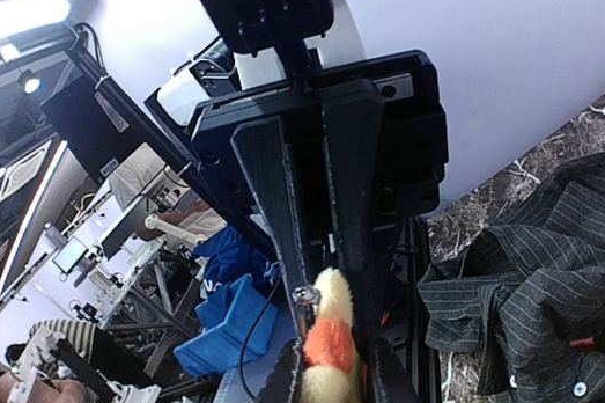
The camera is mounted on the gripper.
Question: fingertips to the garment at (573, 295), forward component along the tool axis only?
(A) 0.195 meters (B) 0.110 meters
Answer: (B) 0.110 meters

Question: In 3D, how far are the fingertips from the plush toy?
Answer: 0.022 meters

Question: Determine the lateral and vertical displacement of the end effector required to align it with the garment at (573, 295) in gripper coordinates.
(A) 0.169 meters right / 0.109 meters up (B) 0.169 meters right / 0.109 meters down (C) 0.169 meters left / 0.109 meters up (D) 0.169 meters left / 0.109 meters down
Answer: (B) 0.169 meters right / 0.109 meters down

